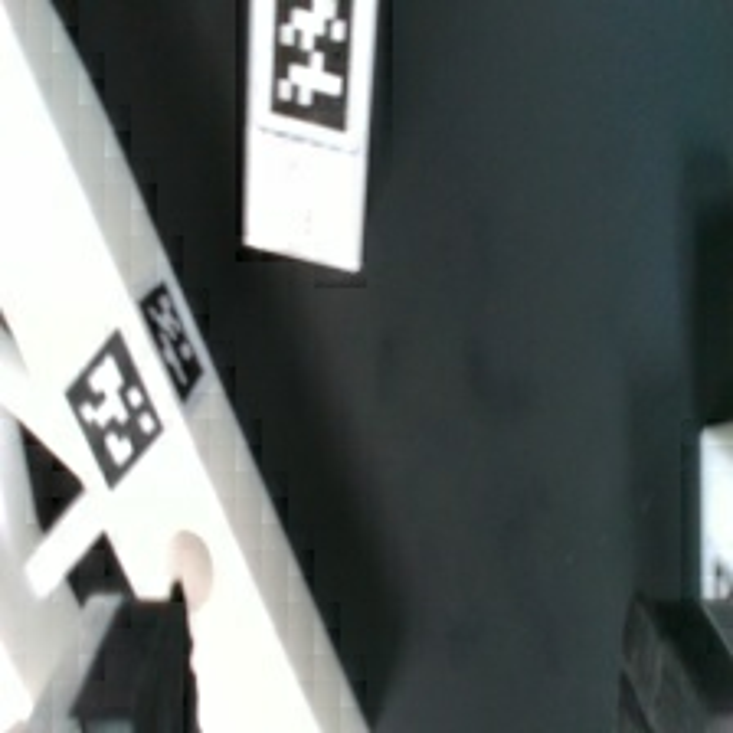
Tell me how far into the scene the square black-and-white tag at column 109, row 404 sits, measured from the camera. [m]
About 0.143 meters
How much jaw opening does the square black-and-white tag at column 109, row 404 require, in m?
About 0.019 meters
